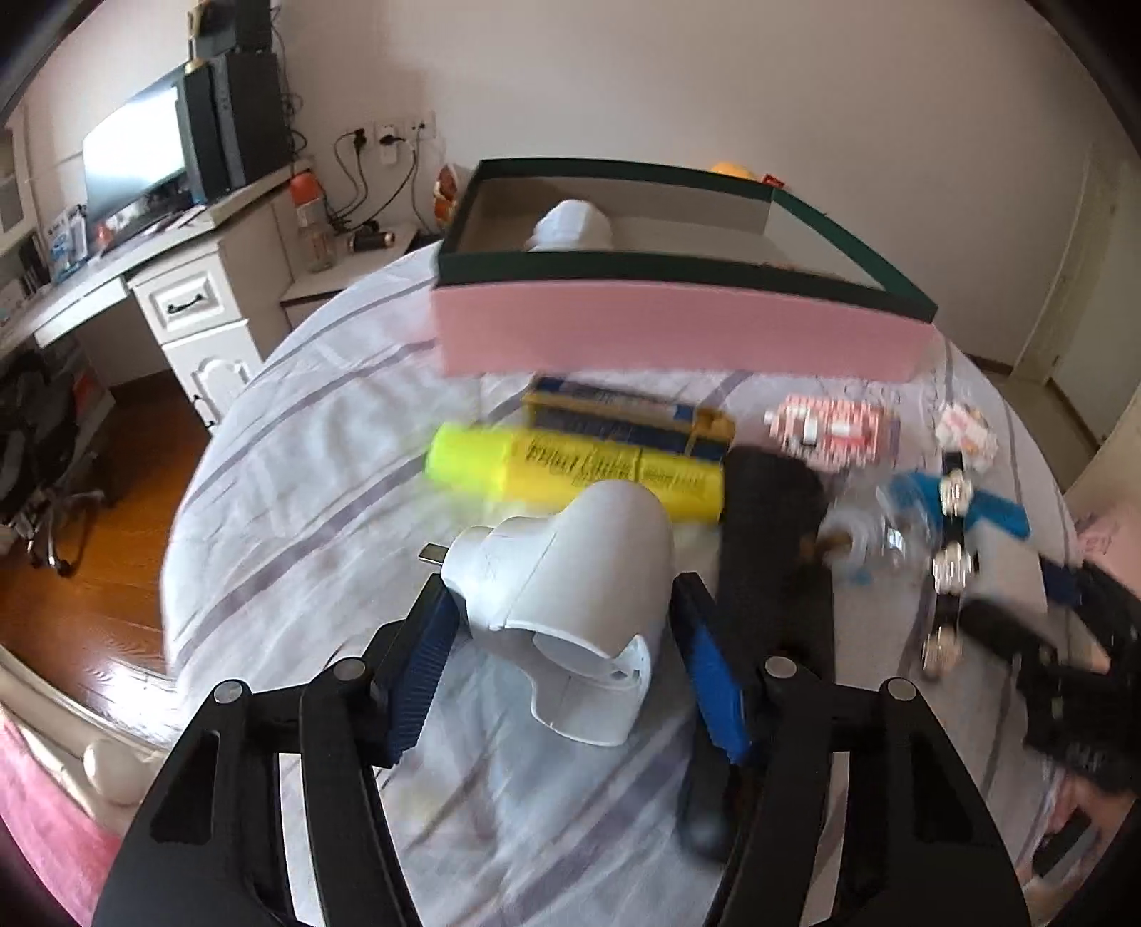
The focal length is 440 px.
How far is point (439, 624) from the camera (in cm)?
9.5
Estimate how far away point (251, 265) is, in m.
0.695
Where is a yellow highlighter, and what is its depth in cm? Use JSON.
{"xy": [544, 468], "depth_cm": 14.4}
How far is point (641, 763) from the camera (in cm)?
9.3
